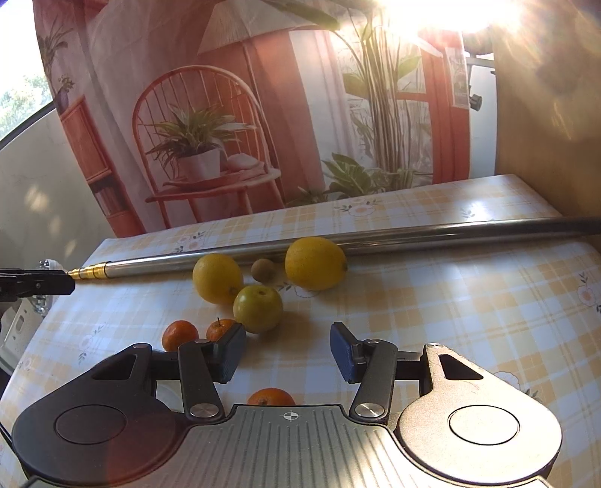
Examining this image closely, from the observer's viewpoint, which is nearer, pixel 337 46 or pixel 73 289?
pixel 73 289

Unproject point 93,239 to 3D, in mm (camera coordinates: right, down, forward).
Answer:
(-955, -119, 1148)

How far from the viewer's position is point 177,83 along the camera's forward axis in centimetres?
58.1

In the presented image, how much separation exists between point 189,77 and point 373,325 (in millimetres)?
699

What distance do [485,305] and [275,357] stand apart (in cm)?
20.8

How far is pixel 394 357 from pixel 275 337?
0.634ft

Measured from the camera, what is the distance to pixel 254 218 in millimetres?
470

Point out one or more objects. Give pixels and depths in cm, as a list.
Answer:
- green apple (257, 307): 25.1 cm
- small brown kiwi (262, 270): 32.5 cm
- long telescopic metal pole (450, 234): 27.9 cm
- printed backdrop (225, 112): 62.8 cm
- yellow lemon (217, 277): 28.9 cm
- checked table (469, 307): 22.6 cm

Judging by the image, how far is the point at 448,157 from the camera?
1.860 ft

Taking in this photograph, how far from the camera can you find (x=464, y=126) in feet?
1.677

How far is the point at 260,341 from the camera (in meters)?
0.267

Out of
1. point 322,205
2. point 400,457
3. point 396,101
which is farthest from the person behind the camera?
point 396,101

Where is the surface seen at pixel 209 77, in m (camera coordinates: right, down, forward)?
(-0.191, -0.457, 0.565)

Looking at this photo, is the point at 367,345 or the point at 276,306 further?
the point at 276,306

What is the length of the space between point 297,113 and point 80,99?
0.724 meters

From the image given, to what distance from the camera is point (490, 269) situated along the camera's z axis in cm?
25.0

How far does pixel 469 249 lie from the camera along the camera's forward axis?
0.280m

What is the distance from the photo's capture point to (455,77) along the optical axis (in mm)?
445
